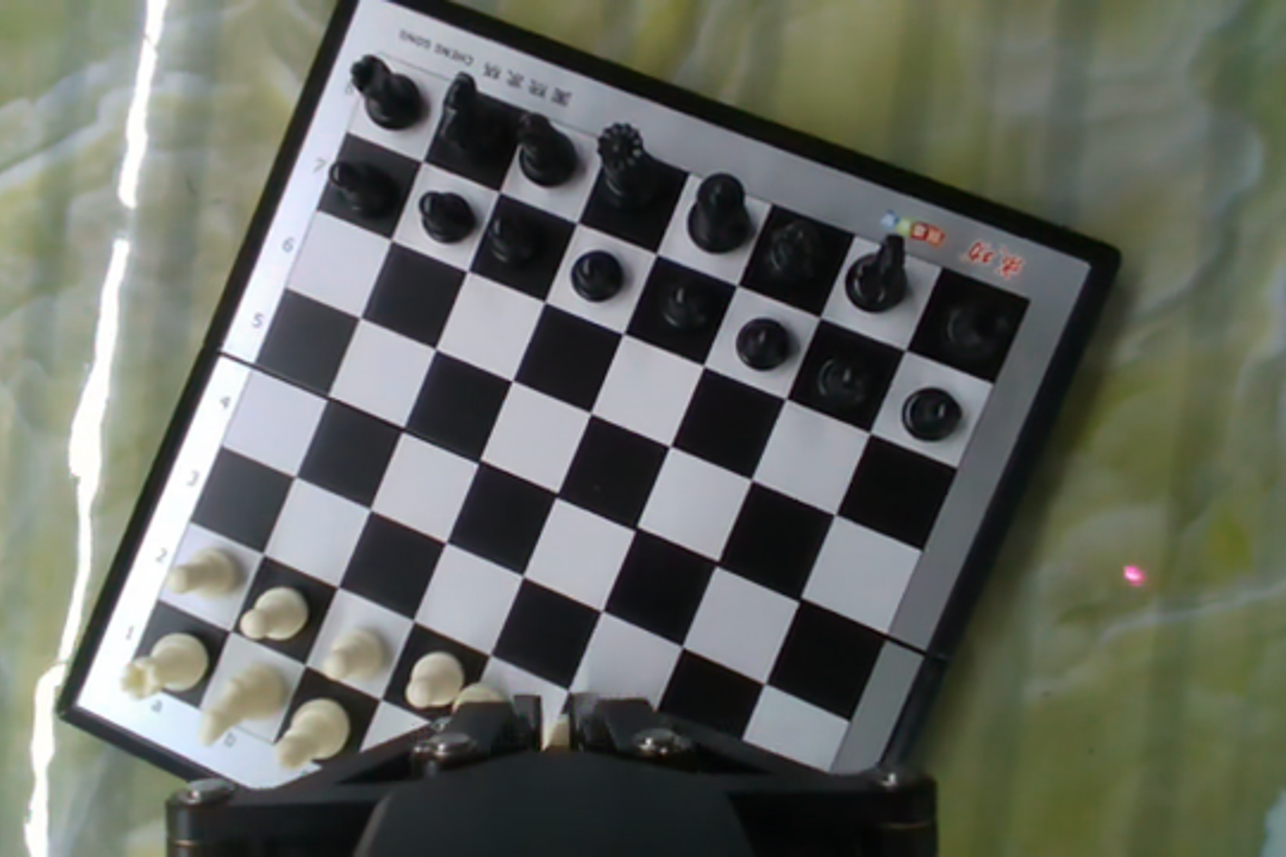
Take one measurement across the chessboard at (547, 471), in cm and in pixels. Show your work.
True span ≈ 20.9 cm
Endpoints: (210, 335), (959, 637)
Span in pixels = √((959 − 210)² + (637 − 335)²) = 808 px
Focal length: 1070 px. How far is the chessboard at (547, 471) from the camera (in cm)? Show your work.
Depth = focal length × true span / span in pixels = 1070 × 20.9 / 808 = 27.7 cm
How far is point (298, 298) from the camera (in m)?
0.286
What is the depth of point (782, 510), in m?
0.270
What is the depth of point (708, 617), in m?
0.272
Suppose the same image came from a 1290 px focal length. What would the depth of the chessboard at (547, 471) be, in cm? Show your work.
Depth = focal length × true span / span in pixels = 1290 × 20.9 / 808 = 33.4 cm
